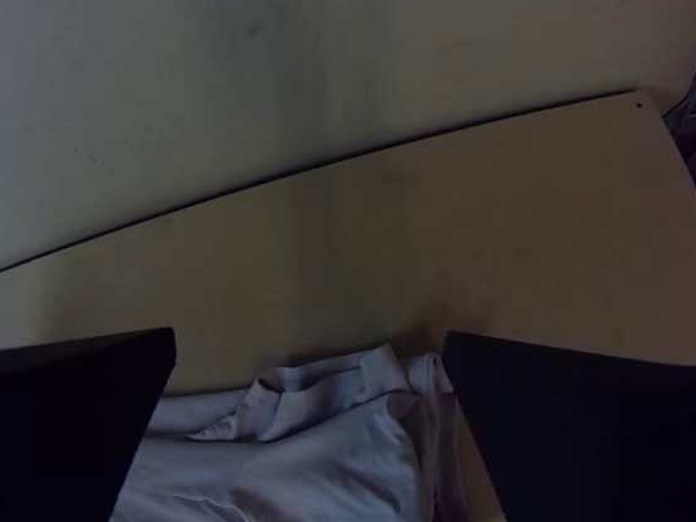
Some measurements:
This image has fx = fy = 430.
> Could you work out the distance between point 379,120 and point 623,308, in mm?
Approx. 304 mm.
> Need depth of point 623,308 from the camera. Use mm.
Approx. 325 mm.
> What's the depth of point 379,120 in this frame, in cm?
Approx. 42.5 cm.
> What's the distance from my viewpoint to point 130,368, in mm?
Approx. 79 mm.
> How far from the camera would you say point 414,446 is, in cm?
Approx. 30.8 cm.
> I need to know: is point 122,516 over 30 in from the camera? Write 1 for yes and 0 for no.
0
